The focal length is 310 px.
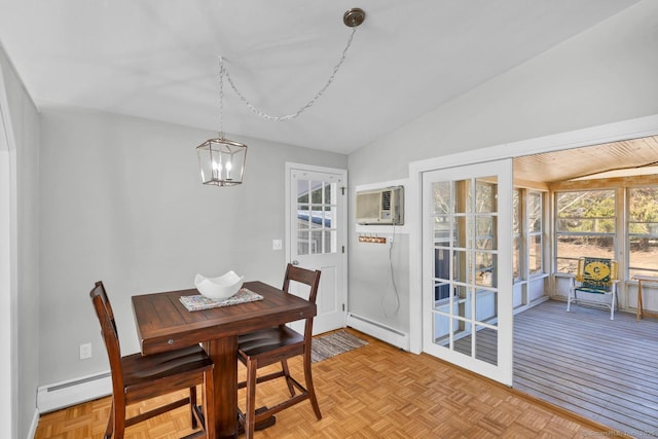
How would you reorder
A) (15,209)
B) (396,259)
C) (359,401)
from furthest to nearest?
(396,259) → (359,401) → (15,209)

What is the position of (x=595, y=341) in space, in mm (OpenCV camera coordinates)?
(3057, 1402, 3580)

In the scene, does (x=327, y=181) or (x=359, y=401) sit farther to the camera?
(x=327, y=181)

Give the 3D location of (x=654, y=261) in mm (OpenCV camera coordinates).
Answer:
(4670, 605, 4484)

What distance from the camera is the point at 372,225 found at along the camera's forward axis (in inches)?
141

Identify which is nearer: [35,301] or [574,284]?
[35,301]

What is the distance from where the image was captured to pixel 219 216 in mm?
2945

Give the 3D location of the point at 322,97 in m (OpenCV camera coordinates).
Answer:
(-0.06, -1.02, 2.61)

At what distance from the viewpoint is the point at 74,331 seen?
2.32 m

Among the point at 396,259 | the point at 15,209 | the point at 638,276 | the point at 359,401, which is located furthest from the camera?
the point at 638,276

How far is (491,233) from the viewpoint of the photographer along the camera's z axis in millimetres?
2619

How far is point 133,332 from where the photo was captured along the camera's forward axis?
8.37 ft

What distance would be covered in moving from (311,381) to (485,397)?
139cm

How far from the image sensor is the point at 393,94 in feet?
8.69

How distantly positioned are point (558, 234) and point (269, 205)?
5147 millimetres

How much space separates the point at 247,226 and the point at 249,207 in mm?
197

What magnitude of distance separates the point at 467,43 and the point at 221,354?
2.53m

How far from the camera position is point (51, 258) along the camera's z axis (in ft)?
7.33

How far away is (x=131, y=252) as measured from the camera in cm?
252

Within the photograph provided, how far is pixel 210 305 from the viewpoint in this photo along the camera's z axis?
1881 mm

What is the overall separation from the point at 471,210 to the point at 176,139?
266cm

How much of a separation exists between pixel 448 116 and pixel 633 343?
3.35m

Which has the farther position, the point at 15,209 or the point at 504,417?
the point at 504,417
